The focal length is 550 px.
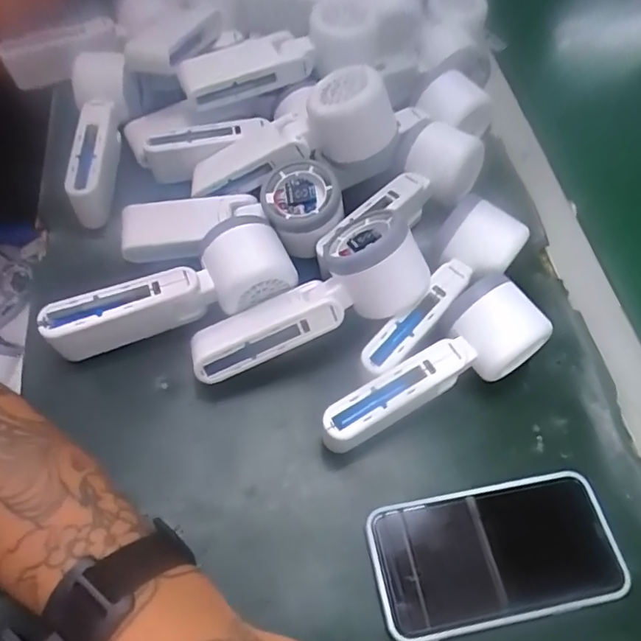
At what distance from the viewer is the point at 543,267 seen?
0.439m

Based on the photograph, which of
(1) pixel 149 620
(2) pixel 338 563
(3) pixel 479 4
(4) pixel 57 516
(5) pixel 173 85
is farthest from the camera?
(3) pixel 479 4

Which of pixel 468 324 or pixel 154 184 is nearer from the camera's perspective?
pixel 468 324

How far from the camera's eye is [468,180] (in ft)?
1.450

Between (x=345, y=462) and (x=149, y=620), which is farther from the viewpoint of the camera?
(x=345, y=462)

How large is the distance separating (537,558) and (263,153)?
37.6 centimetres

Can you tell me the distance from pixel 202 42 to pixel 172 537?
0.375 metres

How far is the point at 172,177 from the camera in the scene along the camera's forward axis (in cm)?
46.1

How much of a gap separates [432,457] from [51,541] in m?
0.220

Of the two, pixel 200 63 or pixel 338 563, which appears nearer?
pixel 338 563

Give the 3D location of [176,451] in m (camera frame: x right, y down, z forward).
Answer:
(-0.094, 0.086, 0.358)

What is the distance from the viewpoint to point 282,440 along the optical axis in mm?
361

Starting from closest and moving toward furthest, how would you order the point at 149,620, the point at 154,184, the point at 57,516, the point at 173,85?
the point at 149,620
the point at 57,516
the point at 173,85
the point at 154,184

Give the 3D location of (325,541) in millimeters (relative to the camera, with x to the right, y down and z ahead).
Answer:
(3, 135, 334)

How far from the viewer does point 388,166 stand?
0.444 metres

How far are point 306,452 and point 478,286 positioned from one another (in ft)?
0.518

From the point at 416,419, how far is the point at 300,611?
13.6 cm

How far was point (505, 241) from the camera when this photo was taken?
391 millimetres

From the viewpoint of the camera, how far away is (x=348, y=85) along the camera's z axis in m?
0.380

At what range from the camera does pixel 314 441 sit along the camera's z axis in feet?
1.181

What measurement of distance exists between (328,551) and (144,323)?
18.9 centimetres

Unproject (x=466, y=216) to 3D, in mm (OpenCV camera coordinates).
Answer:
(104, -75, 392)

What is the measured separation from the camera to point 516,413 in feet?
1.240
